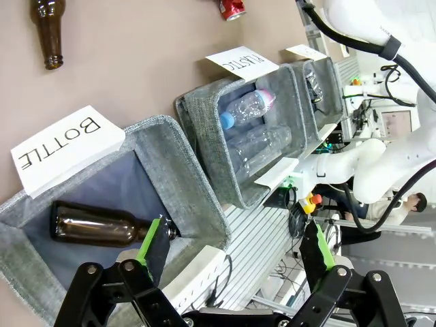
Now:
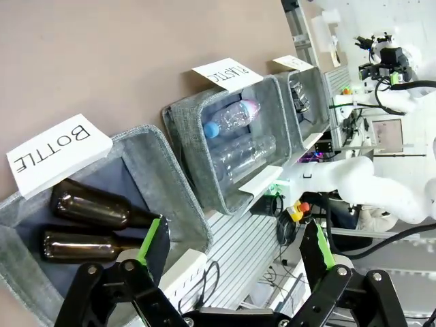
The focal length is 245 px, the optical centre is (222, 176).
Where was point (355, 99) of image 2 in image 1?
[365, 89]
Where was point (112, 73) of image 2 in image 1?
[123, 62]
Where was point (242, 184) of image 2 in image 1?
[258, 177]
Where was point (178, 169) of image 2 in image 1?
[196, 162]
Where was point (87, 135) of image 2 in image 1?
[97, 128]
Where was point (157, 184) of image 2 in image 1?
[171, 178]
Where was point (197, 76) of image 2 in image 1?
[212, 65]
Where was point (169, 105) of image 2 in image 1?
[182, 95]
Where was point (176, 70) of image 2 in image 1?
[189, 59]
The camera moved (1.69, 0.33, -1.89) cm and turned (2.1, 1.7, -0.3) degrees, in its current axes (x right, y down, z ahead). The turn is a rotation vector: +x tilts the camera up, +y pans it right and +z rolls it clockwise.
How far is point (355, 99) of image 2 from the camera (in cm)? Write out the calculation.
Match in image 1: (365, 89)
Lens distortion: too large to triangulate
Depth ≈ 195.7 cm
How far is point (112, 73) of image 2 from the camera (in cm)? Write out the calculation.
Match in image 1: (123, 62)
Lens distortion: too large to triangulate
Depth ≈ 35.6 cm
